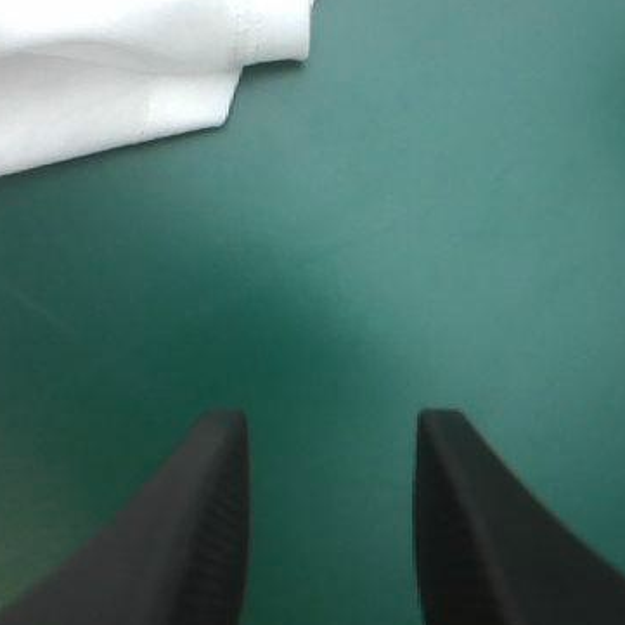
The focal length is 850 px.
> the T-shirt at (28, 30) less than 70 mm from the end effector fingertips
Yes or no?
no
